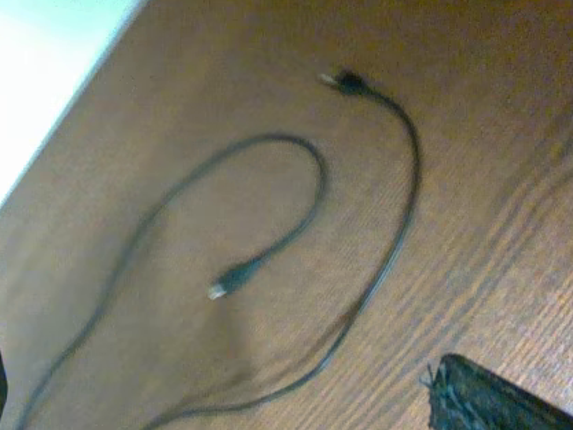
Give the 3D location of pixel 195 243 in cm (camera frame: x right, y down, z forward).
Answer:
(-7.0, 2.2, 33.4)

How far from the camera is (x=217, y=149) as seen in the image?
35.5 centimetres

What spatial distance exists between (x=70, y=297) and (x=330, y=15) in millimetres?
316

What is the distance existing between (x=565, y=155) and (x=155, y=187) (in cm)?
28.0

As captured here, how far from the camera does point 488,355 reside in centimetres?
24.9

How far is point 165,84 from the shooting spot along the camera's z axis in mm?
401

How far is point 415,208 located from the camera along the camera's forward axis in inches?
11.23

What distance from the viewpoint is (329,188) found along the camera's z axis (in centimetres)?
31.0

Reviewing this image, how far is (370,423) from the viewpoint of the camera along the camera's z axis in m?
0.257

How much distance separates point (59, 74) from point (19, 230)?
0.162 meters

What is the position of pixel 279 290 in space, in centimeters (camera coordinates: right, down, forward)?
(-0.6, 5.0, 30.0)

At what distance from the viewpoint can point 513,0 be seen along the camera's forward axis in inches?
12.02

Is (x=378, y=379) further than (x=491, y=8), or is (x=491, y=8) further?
(x=491, y=8)

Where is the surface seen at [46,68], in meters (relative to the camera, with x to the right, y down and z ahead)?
(-0.236, -0.145, 0.407)

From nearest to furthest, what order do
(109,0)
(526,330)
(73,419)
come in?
(526,330)
(73,419)
(109,0)

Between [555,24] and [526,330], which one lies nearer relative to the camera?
[526,330]

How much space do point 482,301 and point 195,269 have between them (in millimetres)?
186

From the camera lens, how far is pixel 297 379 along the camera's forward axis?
0.910ft

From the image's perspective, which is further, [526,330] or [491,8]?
[491,8]

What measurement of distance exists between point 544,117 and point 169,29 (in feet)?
1.063

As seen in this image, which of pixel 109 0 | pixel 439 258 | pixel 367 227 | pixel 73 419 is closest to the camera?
pixel 439 258

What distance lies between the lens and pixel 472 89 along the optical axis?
29.6 centimetres

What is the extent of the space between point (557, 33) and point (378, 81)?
10.4 cm
